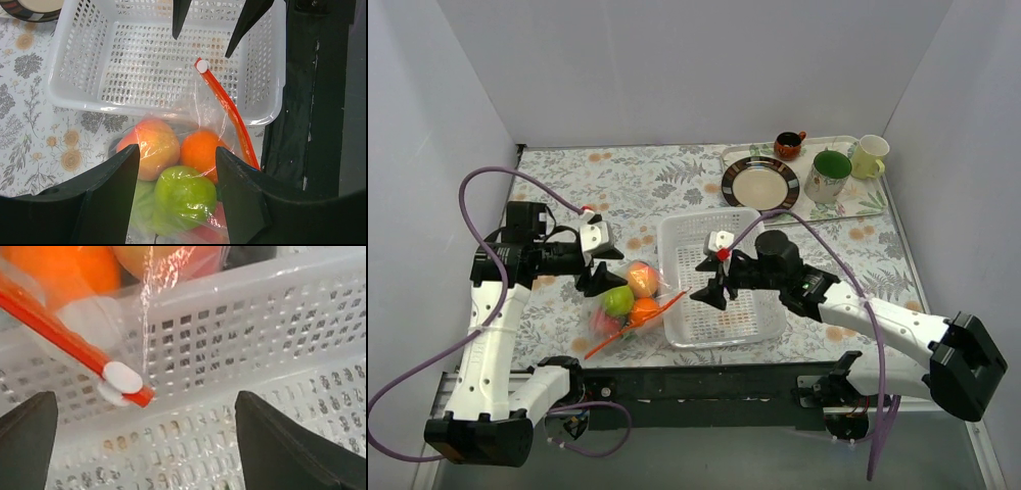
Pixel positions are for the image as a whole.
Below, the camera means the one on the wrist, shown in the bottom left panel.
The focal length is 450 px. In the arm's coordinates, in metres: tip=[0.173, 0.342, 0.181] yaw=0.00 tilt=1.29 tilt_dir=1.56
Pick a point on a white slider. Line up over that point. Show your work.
White slider: pixel (122, 383)
Spot straight below the gripper: (138, 473)
Offset right in the picture ≈ -0.008 m
Offset up in the picture ≈ 0.011 m
Picture right, in the arm's axes = (cos(yaw), sin(yaw)) = (cos(0.00), sin(0.00)) = (1.000, 0.000)
Picture up, in the arm's axes = (-sin(yaw), cos(yaw)) = (0.000, 1.000)
Move = offset right × picture right + offset up × picture up = -0.008 × (1.000, 0.000) + 0.011 × (0.000, 1.000) = (-0.008, 0.011) m
Target = tip + move = (0.173, 0.342) + (-0.008, 0.011) = (0.165, 0.353) m
Length of the move = √((-0.008)² + 0.011²) = 0.014 m
Already lined up (within 0.02 m)? 0.014 < 0.02, so yes
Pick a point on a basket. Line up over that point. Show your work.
Basket: pixel (194, 459)
Spot straight below the gripper: (138, 473)
Offset right in the picture ≈ 0.038 m
Offset up in the picture ≈ 0.010 m
Picture right, in the arm's axes = (cos(yaw), sin(yaw)) = (cos(0.00), sin(0.00)) = (1.000, 0.000)
Picture up, in the arm's axes = (-sin(yaw), cos(yaw)) = (0.000, 1.000)
Move = offset right × picture right + offset up × picture up = 0.038 × (1.000, 0.000) + 0.010 × (0.000, 1.000) = (0.038, 0.010) m
Target = tip + move = (0.173, 0.342) + (0.038, 0.010) = (0.211, 0.352) m
Length of the move = √(0.038² + 0.010²) = 0.039 m
Already lined up (within 0.02 m)? 0.039 ≥ 0.02, so no
